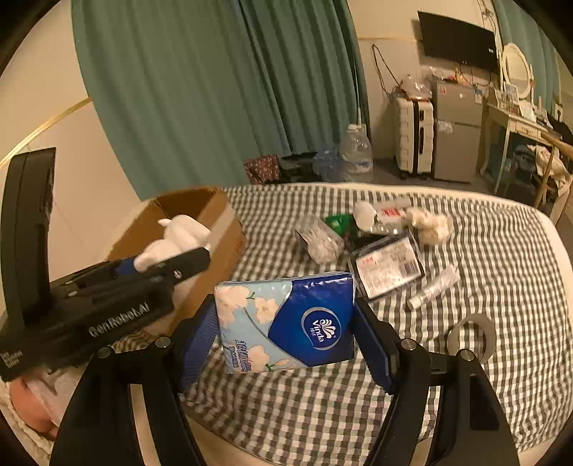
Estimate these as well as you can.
As far as I can tell, the spot at (436, 284) is 293 mm from the camera.
The spot at (411, 201) is at a depth of 413 mm.
Depth-wise, of the spot at (101, 178) and the spot at (275, 104), the nearer is the spot at (101, 178).
Between the spot at (246, 192) and the spot at (370, 135), the greater distance from the camera belongs to the spot at (370, 135).
Measured point to point, the spot at (411, 201) and the spot at (436, 284) are 196 mm apart.
Seen from the camera, the spot at (324, 283) lies at a depth of 94 mm.
Taking depth into account, the spot at (324, 283) and the spot at (275, 104) are 2084 mm apart.
Measured in 3D, the distance from the spot at (101, 178) to the spot at (370, 135) is 1927 mm.
